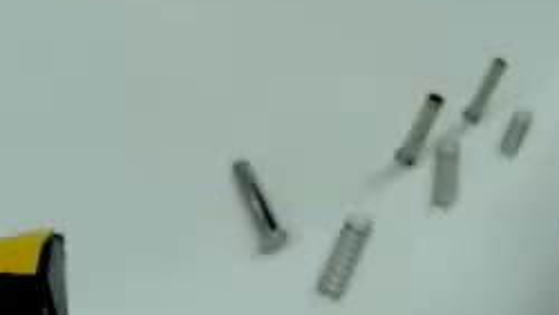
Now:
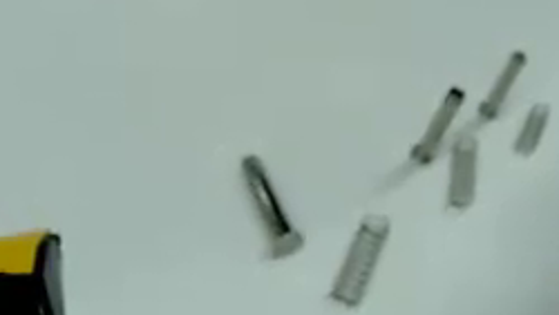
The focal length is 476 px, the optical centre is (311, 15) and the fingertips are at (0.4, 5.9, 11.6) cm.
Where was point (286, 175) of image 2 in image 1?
[273, 177]
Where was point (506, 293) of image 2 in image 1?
[489, 288]
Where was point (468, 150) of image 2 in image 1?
[451, 153]
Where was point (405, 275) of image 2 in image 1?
[391, 271]
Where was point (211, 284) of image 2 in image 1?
[203, 280]
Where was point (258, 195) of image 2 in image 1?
[247, 196]
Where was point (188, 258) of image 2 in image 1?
[182, 256]
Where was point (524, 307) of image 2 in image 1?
[513, 304]
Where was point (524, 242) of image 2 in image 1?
[510, 240]
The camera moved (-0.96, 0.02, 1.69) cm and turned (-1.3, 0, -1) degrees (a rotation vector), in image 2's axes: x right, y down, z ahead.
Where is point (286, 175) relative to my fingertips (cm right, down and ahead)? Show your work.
Same point in image 1: (273, 177)
Lens distortion: small
Corrected for the turn = (273, 177) rotated by (1.3, 0, 1) degrees = (271, 164)
Shift in x = 271 − 286 = -15 px
Pixels from centre = 271 − 311 = -40 px
Depth = (focal length × move right − pixels from centre × move ahead) ÷ shift = (476 × (-0.96) − (-40) × 1.69) ÷ (-15) = (-456.96 − (-67.6)) ÷ (-15) = -389.36 ÷ (-15) = 26.0 cm
Right of the camera ≈ -1.4 cm
Down from the camera ≈ 9.1 cm
Offset = (right, down, depth) − fingertips = (-1.4, 9.1, 26.0) − (0.4, 5.9, 11.6) = (-1.8, 3.2, 14.4) cm
Between the fingers? no
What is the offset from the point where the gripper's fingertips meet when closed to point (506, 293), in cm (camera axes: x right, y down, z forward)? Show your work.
Same point in image 1: (489, 288)
Lens distortion: too large to triangulate
Depth ≈ 21.8 cm
Right of the camera ≈ 11.0 cm
Down from the camera ≈ 15.7 cm
Offset = (right, down, depth) − fingertips = (11.0, 15.7, 21.8) − (0.4, 5.9, 11.6) = (10.6, 9.8, 10.2) cm
Between the fingers? no
